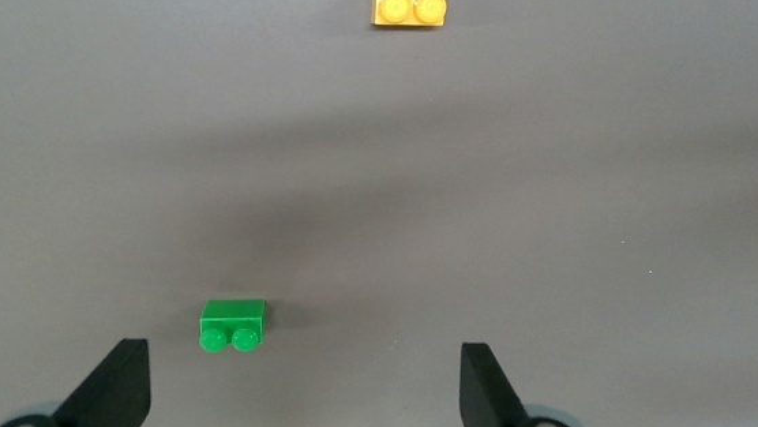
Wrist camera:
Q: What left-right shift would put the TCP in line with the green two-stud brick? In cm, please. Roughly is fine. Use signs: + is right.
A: -10
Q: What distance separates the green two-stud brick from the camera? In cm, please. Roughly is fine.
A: 54
